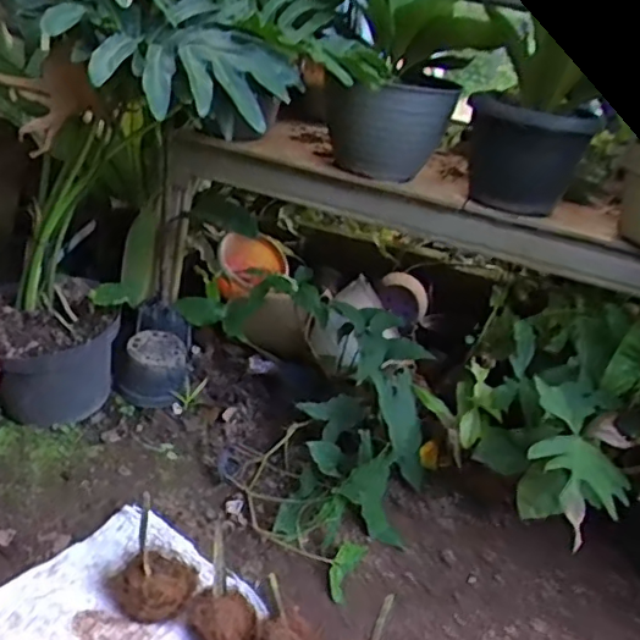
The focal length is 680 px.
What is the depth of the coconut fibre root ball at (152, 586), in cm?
95.3
